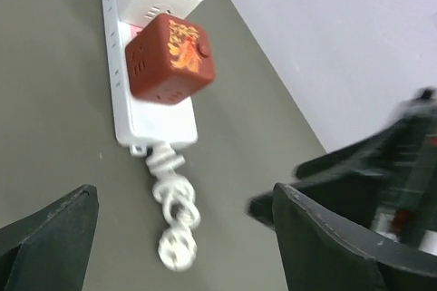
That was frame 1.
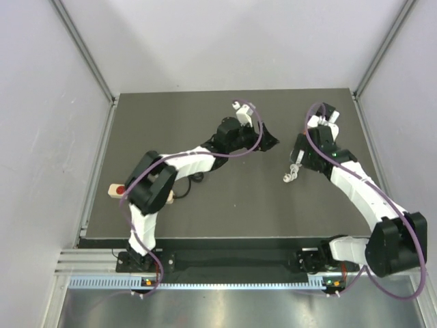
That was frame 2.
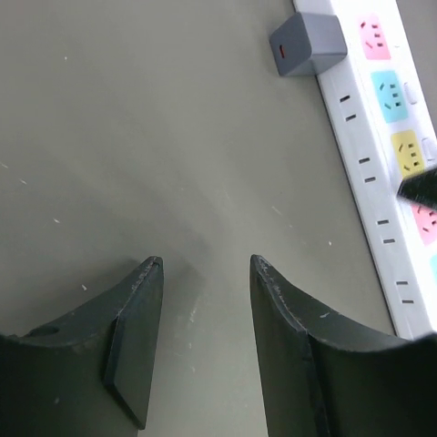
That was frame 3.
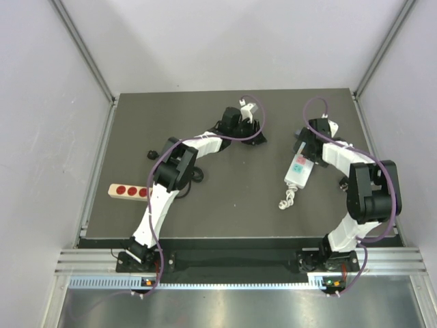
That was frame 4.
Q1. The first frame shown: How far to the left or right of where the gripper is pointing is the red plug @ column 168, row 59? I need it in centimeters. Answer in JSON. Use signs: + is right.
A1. {"right_cm": -1.2}

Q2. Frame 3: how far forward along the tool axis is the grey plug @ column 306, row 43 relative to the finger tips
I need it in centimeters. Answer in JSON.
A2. {"estimate_cm": 12.5}

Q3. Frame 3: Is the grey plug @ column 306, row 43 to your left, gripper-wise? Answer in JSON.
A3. {"estimate": false}

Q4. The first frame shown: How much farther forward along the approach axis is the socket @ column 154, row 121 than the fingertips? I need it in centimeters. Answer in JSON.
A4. {"estimate_cm": 14.6}

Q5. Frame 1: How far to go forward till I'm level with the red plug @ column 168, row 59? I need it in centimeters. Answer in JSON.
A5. {"estimate_cm": 15.0}

